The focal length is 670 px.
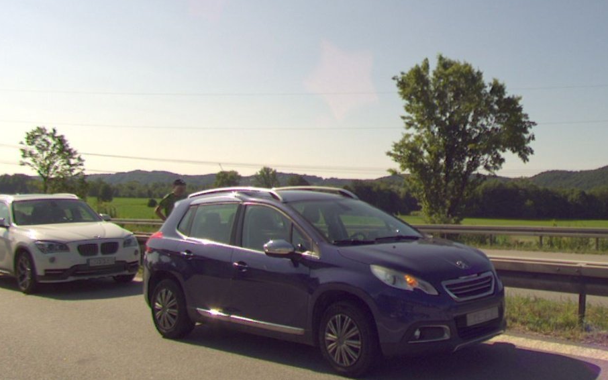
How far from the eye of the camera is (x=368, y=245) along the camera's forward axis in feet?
18.3

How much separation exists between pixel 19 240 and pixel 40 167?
2459 inches

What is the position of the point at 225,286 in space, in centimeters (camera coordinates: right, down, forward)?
(-72, 88, 645)

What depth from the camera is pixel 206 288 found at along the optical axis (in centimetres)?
665

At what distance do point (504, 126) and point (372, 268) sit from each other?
24841 millimetres

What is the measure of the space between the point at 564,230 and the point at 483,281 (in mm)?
16771

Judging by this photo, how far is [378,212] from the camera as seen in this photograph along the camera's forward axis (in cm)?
680

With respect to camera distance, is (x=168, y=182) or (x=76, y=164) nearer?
(x=168, y=182)

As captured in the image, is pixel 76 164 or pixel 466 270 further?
pixel 76 164

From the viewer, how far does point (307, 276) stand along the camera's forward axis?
572 cm

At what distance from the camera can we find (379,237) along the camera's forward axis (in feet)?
19.3

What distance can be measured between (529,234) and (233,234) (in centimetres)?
1654

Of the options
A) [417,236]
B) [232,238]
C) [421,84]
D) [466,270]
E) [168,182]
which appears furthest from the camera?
[421,84]

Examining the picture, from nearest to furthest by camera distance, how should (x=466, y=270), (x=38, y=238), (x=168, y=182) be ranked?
(x=466, y=270) < (x=38, y=238) < (x=168, y=182)

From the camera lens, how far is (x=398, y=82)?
3141 centimetres

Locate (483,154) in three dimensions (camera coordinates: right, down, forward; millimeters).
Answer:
(7653, -1496, 27755)

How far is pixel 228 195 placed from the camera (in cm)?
696

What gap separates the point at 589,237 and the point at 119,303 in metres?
15.3

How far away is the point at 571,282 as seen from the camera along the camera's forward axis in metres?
6.75

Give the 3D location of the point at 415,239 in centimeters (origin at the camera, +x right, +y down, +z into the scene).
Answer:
(104, 44, 613)

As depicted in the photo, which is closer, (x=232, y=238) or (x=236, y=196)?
(x=236, y=196)

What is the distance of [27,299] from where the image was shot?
1084 centimetres

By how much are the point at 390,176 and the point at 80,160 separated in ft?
150
